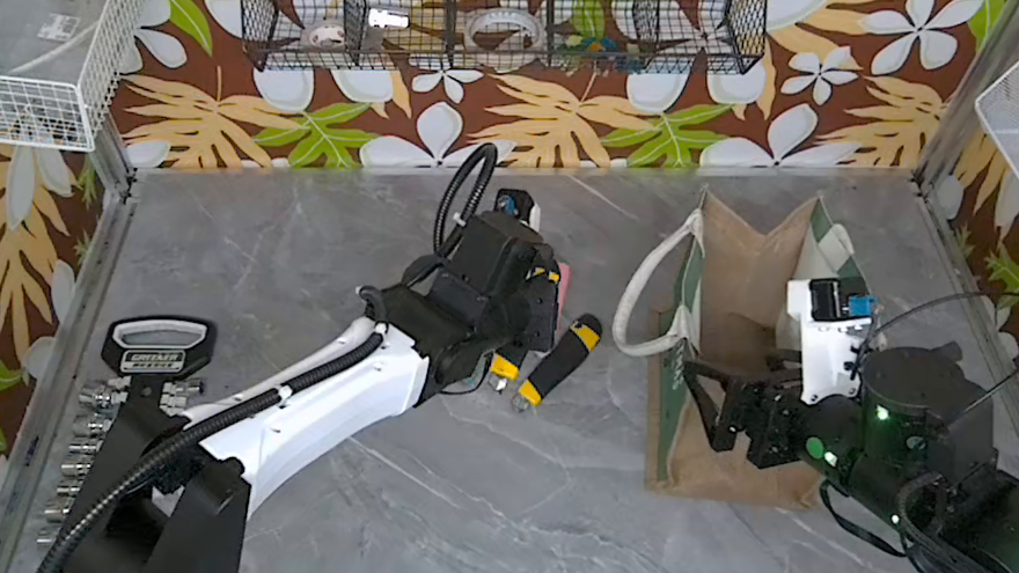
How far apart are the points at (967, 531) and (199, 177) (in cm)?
105.9
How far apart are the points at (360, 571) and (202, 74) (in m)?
0.67
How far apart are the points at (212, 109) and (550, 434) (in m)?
0.65
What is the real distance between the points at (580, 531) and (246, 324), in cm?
48.3
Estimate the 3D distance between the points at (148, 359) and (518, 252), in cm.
55.4
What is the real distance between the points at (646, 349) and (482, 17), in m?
0.43
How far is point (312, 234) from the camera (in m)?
1.16
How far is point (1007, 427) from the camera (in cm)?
98.7
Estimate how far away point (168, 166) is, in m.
1.26
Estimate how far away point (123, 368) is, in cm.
100.6
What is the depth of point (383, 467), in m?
0.94
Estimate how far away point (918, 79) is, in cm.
113.8
